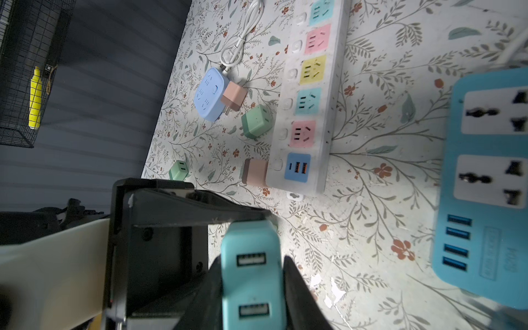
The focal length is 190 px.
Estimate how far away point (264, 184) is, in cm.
28.2
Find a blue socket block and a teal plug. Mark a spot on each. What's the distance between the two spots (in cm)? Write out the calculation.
Blue socket block: pixel (209, 106), depth ≈ 40.6 cm
Teal plug: pixel (253, 303), depth ≈ 7.4 cm
Difference in the image plane ≈ 19.1 cm
Depth difference = 40.6 - 7.4 = 33.2 cm
Total distance = √(difference in the image plane² + depth difference²) = √(19.1² + 33.2²) = 38.3 cm
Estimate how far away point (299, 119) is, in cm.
25.3
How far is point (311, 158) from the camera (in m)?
0.231
